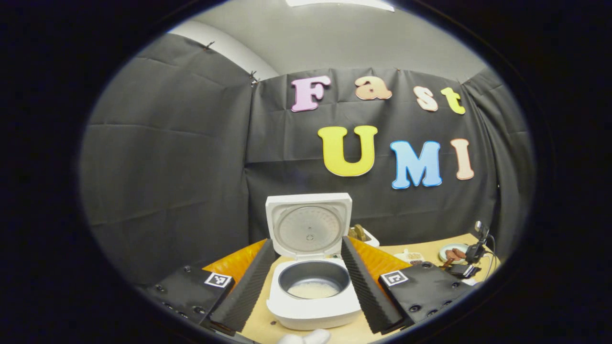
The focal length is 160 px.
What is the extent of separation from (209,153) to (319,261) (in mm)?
859

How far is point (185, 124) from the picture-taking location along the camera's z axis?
1.950ft

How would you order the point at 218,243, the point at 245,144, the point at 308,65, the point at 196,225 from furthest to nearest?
the point at 308,65 > the point at 245,144 > the point at 218,243 > the point at 196,225

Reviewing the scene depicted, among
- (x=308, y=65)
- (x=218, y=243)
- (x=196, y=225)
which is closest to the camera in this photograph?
(x=196, y=225)

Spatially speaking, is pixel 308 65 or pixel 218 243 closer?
pixel 218 243

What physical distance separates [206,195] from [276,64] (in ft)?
9.803

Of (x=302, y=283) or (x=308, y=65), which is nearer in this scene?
(x=302, y=283)

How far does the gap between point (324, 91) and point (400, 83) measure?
605mm

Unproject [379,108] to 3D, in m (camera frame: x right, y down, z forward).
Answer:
(0.489, -0.490, 0.848)

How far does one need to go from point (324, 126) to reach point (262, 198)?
702mm

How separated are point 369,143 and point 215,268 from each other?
3.101 ft

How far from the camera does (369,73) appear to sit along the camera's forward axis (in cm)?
87.6

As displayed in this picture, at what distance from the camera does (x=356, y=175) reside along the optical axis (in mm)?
884

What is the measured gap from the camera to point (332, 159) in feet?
3.037

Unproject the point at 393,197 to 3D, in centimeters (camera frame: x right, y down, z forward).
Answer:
(53.7, 16.8, 81.9)

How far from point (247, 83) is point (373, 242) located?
5.255ft

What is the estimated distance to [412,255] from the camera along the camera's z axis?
519 mm

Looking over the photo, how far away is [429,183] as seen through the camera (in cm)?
73.3

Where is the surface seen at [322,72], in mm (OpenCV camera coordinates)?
(133, -954, 1002)

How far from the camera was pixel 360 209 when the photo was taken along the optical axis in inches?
34.28

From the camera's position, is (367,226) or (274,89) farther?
(274,89)

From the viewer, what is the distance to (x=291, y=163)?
39.32 inches

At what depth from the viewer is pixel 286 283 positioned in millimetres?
408
